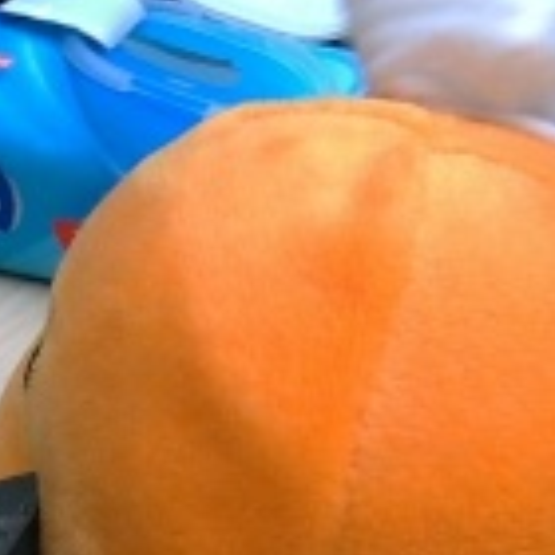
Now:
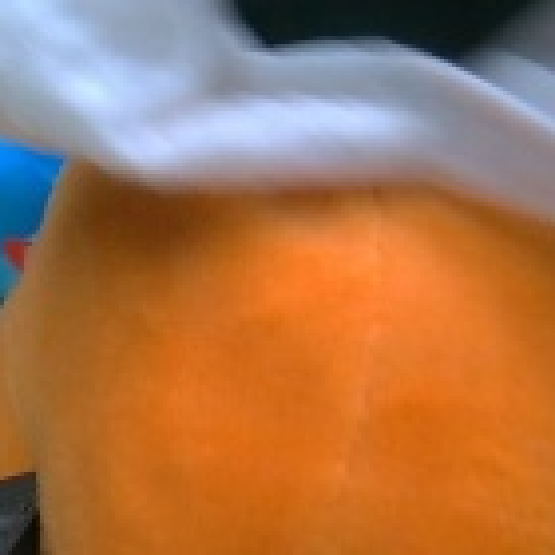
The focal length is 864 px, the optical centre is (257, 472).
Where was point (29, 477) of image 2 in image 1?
on the gripper
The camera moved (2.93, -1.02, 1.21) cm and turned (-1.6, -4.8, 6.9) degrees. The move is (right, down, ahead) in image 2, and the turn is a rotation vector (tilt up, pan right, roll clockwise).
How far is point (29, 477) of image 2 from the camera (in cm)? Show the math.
Match in image 1: it moves with the camera, so can't triangulate
Depth by eye ≈ 8.7 cm
